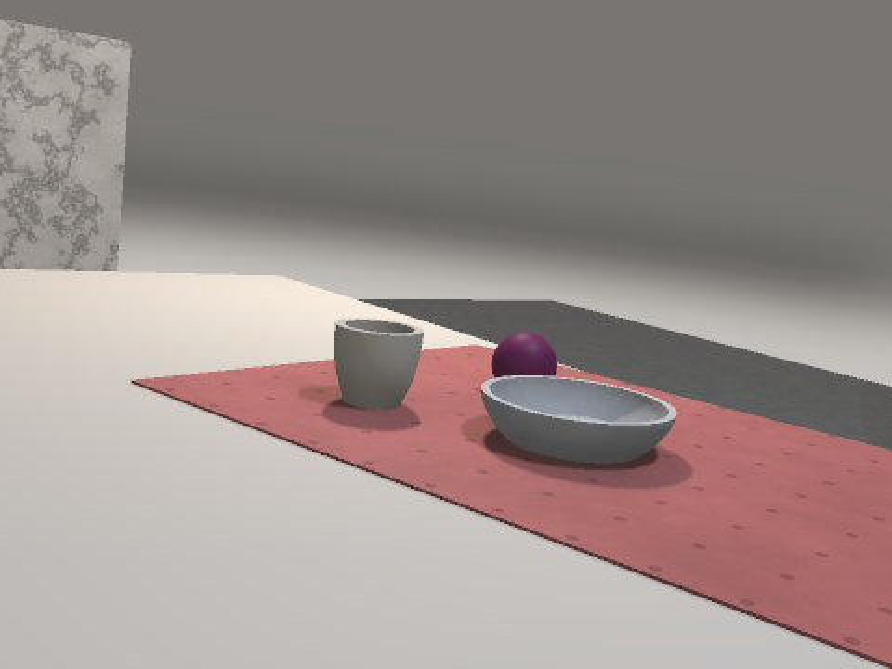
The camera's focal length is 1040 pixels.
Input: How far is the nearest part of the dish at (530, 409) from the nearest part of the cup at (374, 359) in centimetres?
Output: 4
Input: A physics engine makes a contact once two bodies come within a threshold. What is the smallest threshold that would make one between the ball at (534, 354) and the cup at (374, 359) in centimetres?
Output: 6
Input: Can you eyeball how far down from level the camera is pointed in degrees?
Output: 10
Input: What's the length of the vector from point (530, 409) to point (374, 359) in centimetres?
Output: 10
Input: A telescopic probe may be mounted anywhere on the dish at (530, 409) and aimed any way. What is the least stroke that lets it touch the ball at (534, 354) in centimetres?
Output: 3
